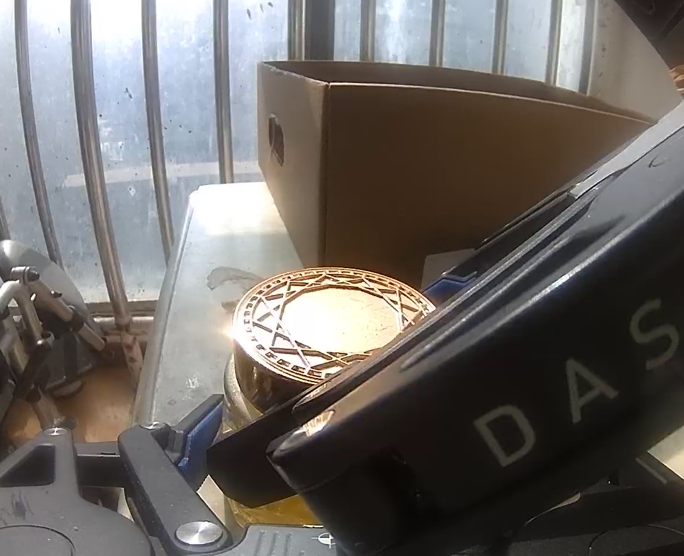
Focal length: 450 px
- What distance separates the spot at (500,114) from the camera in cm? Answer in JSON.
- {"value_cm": 21.0}
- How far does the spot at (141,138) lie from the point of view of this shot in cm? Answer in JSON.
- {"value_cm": 67.6}
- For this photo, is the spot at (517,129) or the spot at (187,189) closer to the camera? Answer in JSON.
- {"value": "spot at (517,129)"}
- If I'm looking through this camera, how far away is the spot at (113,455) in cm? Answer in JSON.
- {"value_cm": 8.2}
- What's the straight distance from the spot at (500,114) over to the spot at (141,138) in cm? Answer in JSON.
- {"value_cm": 64.5}
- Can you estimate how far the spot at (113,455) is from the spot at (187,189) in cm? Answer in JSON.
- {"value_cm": 71.6}
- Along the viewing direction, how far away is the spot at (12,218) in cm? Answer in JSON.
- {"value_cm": 69.5}
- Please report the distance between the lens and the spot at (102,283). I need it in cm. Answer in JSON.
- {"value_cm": 79.9}
